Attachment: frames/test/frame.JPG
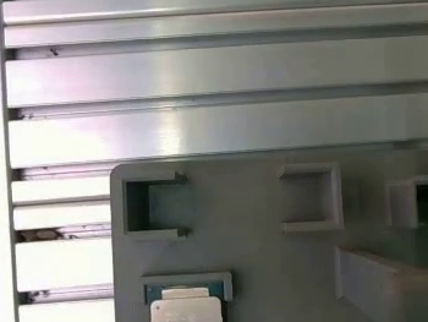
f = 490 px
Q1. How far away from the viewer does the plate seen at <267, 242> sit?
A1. Judging by eye, the plate seen at <267, 242> is 30.7 cm from the camera.

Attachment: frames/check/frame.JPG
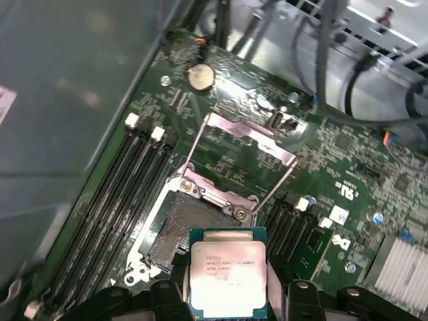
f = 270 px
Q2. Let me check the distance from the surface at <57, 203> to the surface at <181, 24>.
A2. A straight line from the surface at <57, 203> to the surface at <181, 24> would be 16.8 cm long.

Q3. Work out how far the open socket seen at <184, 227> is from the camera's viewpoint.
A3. The open socket seen at <184, 227> is at a depth of 19.9 cm.

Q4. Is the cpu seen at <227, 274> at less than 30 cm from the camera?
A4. yes

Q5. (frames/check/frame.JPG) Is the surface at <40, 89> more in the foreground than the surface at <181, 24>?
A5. yes

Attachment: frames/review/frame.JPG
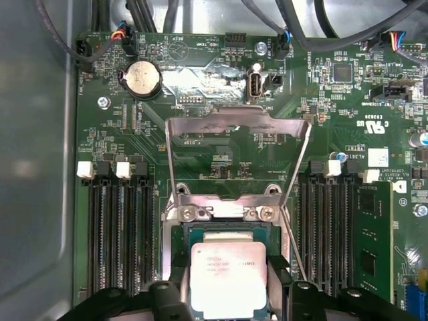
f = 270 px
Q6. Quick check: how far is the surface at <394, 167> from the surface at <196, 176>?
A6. A string stretched from the surface at <394, 167> to the surface at <196, 176> would measure 12.5 cm.

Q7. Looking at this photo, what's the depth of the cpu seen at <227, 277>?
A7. Judging by eye, the cpu seen at <227, 277> is 14.5 cm from the camera.

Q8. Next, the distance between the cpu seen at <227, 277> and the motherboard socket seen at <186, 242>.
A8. distance from the cpu seen at <227, 277> to the motherboard socket seen at <186, 242> is roughly 3.0 cm

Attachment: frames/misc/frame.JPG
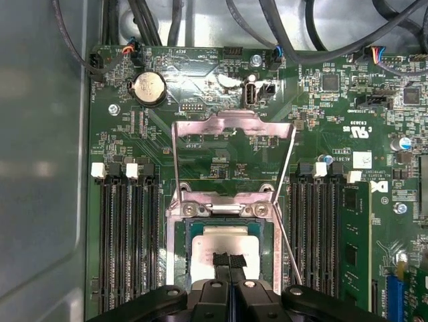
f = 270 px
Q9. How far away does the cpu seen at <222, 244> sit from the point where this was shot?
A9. The cpu seen at <222, 244> sits 16.9 cm from the camera.

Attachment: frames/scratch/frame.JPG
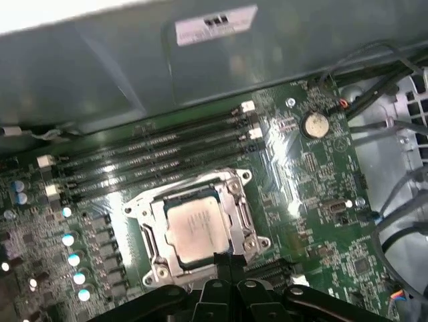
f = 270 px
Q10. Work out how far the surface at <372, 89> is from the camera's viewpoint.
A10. The surface at <372, 89> has a depth from the camera of 23.4 cm.

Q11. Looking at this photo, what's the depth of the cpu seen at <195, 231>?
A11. The cpu seen at <195, 231> appears at a camera distance of 20.0 cm.

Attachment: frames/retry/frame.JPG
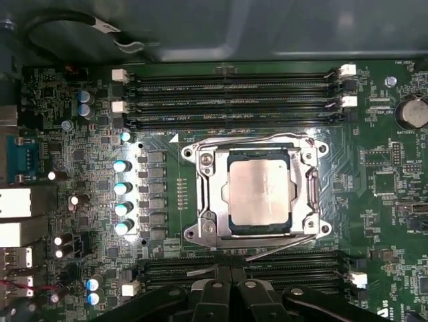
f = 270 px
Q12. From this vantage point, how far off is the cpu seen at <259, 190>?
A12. The range from the camera to the cpu seen at <259, 190> is 17.8 cm.

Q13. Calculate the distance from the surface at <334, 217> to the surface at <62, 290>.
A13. Taking depth into account, the surface at <334, 217> and the surface at <62, 290> are 19.4 cm apart.

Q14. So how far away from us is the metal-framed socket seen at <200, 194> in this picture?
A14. Relative to the camera, the metal-framed socket seen at <200, 194> sits at a depth of 18.0 cm.

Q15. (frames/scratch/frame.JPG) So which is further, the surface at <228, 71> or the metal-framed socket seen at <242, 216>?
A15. Of the two, the surface at <228, 71> and the metal-framed socket seen at <242, 216>, the farther is the metal-framed socket seen at <242, 216>.

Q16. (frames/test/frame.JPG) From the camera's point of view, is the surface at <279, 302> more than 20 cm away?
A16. yes

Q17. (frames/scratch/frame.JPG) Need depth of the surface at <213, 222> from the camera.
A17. Along the camera's viewing axis, the surface at <213, 222> is 20.1 cm out.

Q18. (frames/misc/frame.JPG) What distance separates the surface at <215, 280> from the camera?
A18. The surface at <215, 280> appears at a camera distance of 11.9 cm.

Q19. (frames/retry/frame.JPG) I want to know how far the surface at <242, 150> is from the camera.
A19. The estimated depth of the surface at <242, 150> from the camera is 18.3 cm.

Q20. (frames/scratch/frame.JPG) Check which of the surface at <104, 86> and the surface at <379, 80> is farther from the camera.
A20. Looking at the surface at <104, 86> and the surface at <379, 80>, the one further back is the surface at <379, 80>.

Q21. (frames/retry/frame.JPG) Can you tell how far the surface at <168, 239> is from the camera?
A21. The surface at <168, 239> sits 18.4 cm from the camera.

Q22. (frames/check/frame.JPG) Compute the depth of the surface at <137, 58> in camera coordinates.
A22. In camera coordinates, the surface at <137, 58> has a depth of 18.5 cm.

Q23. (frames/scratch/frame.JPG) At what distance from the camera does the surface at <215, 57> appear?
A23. From the lens, the surface at <215, 57> is about 13.1 cm away.

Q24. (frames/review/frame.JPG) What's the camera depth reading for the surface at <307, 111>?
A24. The distance from the camera to the surface at <307, 111> is 16.4 cm.

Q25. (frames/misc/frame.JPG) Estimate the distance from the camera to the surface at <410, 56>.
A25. The surface at <410, 56> sits 18.5 cm from the camera.

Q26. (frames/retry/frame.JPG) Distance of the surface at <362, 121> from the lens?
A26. The camera depth at the surface at <362, 121> is 19.0 cm.

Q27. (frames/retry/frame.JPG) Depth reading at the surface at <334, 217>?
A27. From the lens, the surface at <334, 217> is about 18.8 cm away.

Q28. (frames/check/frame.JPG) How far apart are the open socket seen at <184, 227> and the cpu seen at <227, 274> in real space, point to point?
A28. Between the open socket seen at <184, 227> and the cpu seen at <227, 274>, the distance is 6.4 cm.

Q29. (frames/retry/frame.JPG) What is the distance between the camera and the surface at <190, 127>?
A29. The distance from the camera to the surface at <190, 127> comes out to 18.4 cm.

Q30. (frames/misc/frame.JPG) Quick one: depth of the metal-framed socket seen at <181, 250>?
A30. The metal-framed socket seen at <181, 250> is at a depth of 17.4 cm.

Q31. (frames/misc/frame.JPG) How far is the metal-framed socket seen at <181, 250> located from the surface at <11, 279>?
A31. From the metal-framed socket seen at <181, 250> to the surface at <11, 279> it is 9.1 cm.

